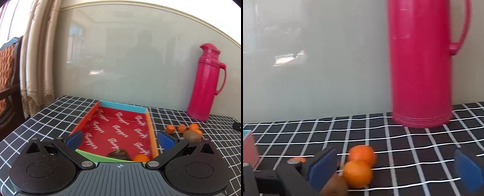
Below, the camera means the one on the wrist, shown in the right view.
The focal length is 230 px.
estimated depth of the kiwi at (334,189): 10.0 inches.
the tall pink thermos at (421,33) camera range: 15.9 inches.
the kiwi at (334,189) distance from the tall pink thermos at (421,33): 11.8 inches.
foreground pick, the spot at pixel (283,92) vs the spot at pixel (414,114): The spot at pixel (414,114).
